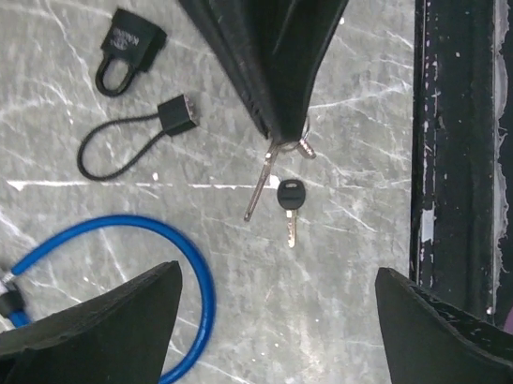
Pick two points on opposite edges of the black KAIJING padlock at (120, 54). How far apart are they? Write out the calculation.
Real size ≈ 5.2 cm
Opposite edges: (102, 45), (148, 69)
Size in pixels = sqrt((148 - 102)^2 + (69 - 45)^2) = 52 px
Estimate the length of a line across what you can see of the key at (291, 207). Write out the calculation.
Real size ≈ 6.5 cm
Opposite edges: (291, 179), (291, 247)
Size in pixels = 247 - 179 = 68 px
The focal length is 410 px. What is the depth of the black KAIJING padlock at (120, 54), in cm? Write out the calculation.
Depth = focal length * real size / size in pixels = 410 * 5.2 / 52 = 41.0 cm
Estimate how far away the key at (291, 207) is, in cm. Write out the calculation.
Depth = focal length * real size / size in pixels = 410 * 6.5 / 68 = 39.2 cm
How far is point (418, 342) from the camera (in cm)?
9.9
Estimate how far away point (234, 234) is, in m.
0.40
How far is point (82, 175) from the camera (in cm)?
43.0
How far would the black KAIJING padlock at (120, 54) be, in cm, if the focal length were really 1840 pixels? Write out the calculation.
Depth = focal length * real size / size in pixels = 1840 * 5.2 / 52 = 184.0 cm
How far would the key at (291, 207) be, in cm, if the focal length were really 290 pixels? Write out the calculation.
Depth = focal length * real size / size in pixels = 290 * 6.5 / 68 = 27.7 cm
